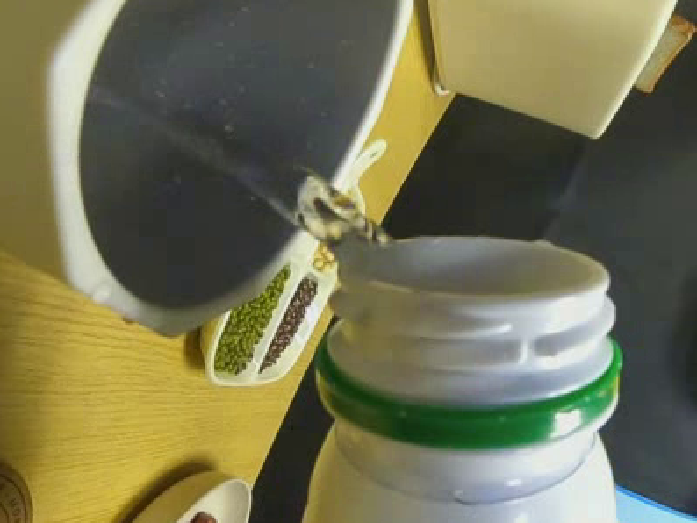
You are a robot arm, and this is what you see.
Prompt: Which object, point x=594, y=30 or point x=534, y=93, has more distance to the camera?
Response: I think point x=534, y=93.

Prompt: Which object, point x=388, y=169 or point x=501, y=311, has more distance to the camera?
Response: I think point x=388, y=169.

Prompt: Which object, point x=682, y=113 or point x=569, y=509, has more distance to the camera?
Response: I think point x=682, y=113.

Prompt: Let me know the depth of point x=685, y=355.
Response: Point x=685, y=355 sits about 680 mm away.

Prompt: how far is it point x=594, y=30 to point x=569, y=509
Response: roughly 434 mm

